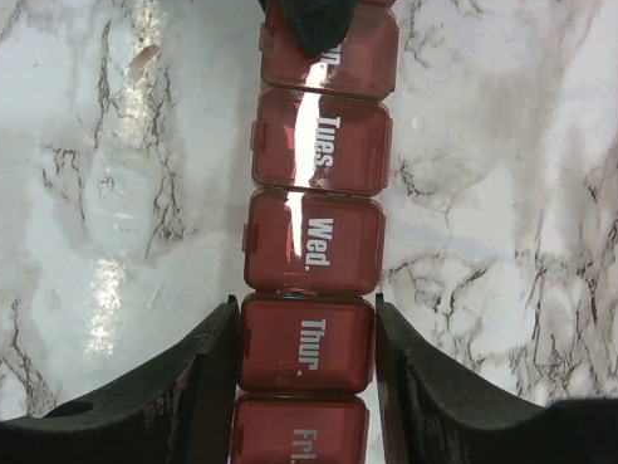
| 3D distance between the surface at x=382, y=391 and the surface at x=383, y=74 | 8.2 cm |
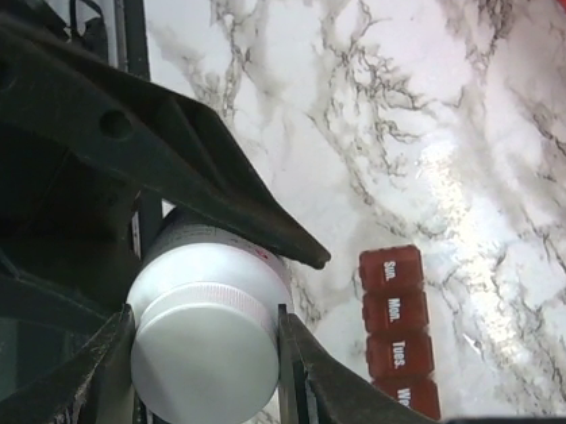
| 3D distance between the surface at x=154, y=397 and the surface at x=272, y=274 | 4.7 cm |
